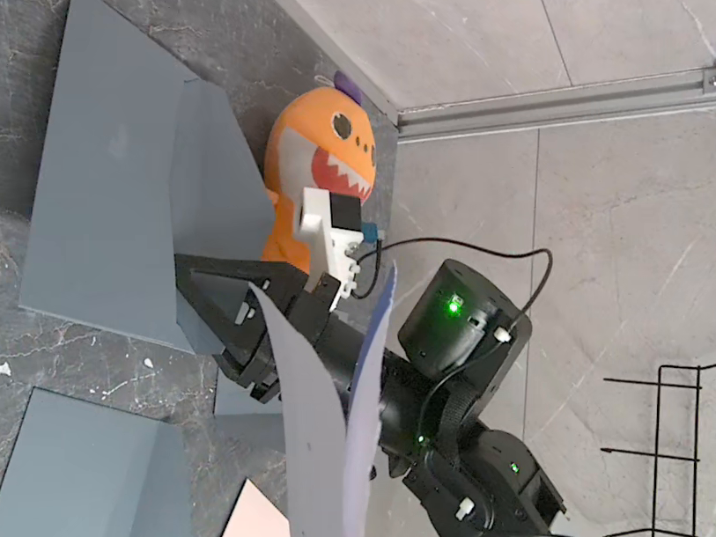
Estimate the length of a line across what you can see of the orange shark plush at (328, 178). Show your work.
Actual size: about 10.2 cm
Endpoints: (264, 178), (374, 179)
Size in the image = sqrt((374 - 264)^2 + (179 - 178)^2) = 110 px
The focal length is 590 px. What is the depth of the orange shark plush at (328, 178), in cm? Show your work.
Distance = focal length * actual size / size in the image = 590 * 10.2 / 110 = 54.7 cm
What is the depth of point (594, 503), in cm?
70.5
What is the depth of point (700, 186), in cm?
70.6
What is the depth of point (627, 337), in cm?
71.7
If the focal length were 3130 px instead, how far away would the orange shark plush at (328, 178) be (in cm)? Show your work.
Distance = focal length * actual size / size in the image = 3130 * 10.2 / 110 = 290.2 cm
